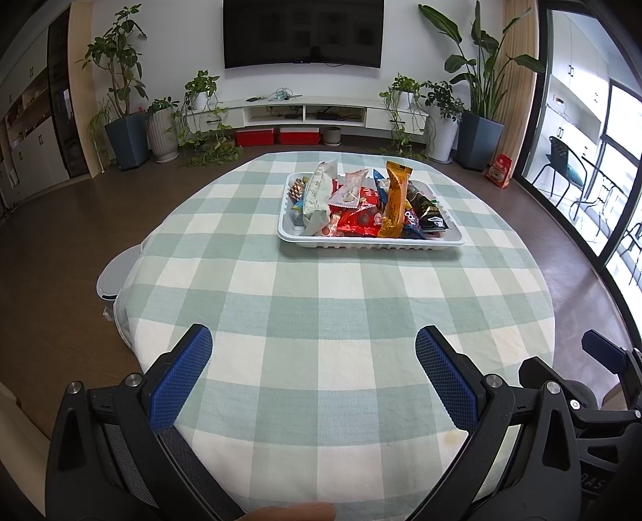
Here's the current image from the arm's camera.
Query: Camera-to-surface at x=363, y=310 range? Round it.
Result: Approx. 1 foot
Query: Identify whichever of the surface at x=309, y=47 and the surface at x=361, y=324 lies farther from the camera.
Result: The surface at x=309, y=47
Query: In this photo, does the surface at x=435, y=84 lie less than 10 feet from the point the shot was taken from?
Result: Yes
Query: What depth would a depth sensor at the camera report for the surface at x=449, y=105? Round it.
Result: Approx. 5 feet
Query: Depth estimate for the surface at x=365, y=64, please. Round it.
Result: Approx. 5 feet
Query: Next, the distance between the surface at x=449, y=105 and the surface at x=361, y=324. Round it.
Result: Approx. 7 feet
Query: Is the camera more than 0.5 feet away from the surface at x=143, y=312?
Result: Yes
